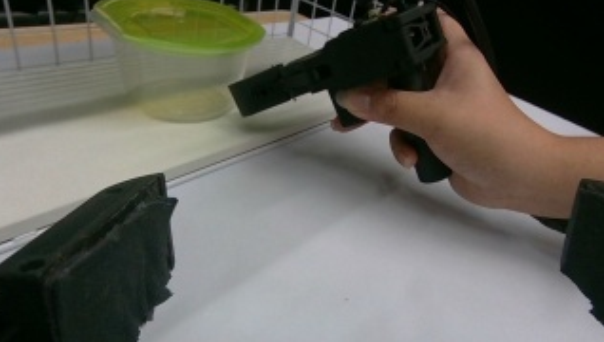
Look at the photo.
[request] Point [382, 219] vs point [576, 160]: is the first one nearer the camera?
[reply] no
[request] Point [354, 213] vs point [375, 282]: is the first one nearer the camera?
[reply] no
[request] Point [546, 202] vs point [249, 154]: is the first one nearer the camera?
[reply] yes
[request] If you measured straight from the container at [173, 56] to point [354, 213] with a ruler, what would you get? Use millimetres.
[reply] approx. 152 mm
[request] Depth of the container at [173, 56] from the viewer? Use millimetres.
[reply] approx. 261 mm
[request] If I'm looking through this camera, how far away is point [447, 238]? Use millimetres.
[reply] approx. 271 mm
